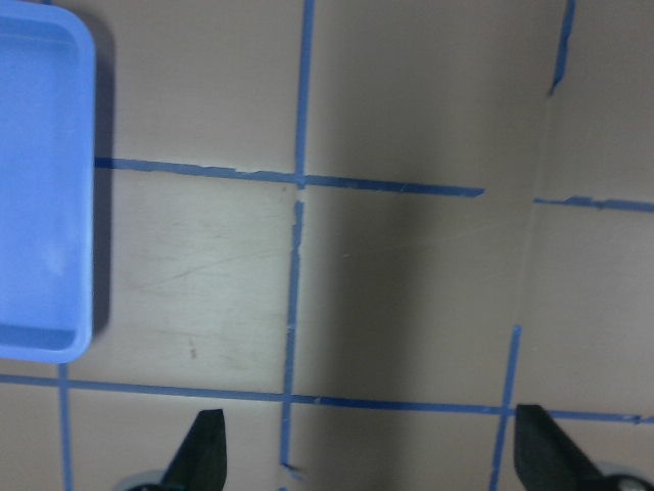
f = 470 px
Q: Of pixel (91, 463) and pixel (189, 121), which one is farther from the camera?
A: pixel (91, 463)
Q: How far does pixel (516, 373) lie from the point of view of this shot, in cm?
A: 51.7
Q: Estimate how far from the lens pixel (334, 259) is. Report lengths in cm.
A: 49.5
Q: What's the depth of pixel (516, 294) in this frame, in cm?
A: 49.9
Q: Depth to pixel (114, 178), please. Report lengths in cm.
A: 48.0
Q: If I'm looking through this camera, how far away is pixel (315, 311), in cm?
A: 50.7
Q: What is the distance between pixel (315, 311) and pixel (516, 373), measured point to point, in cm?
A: 23.0
